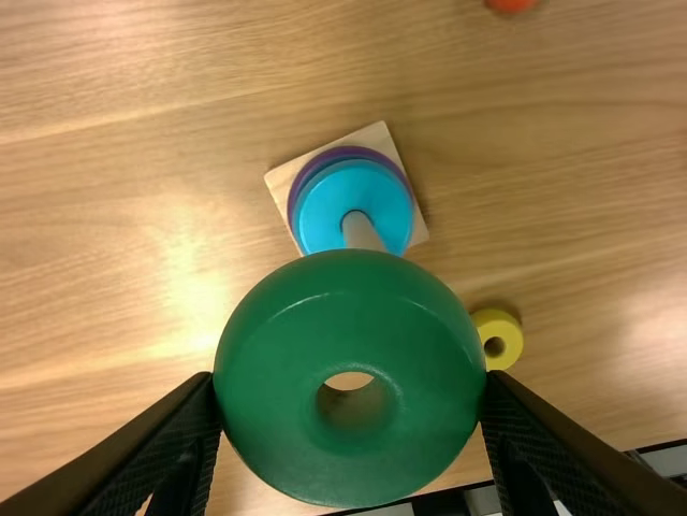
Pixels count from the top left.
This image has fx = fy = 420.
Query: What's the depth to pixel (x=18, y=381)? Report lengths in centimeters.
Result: 30.7
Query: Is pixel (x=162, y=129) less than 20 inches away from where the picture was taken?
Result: yes
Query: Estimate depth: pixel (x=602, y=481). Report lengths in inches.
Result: 2.1
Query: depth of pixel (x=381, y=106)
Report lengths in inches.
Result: 10.9
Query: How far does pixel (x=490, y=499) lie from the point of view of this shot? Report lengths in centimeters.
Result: 37.2
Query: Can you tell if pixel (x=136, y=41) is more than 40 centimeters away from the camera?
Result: no
